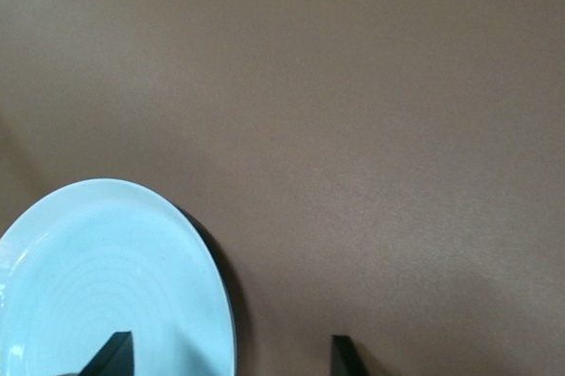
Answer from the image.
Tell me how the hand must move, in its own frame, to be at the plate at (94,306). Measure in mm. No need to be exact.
Left: 81 millimetres, then up: 2 millimetres, then forward: 44 millimetres.
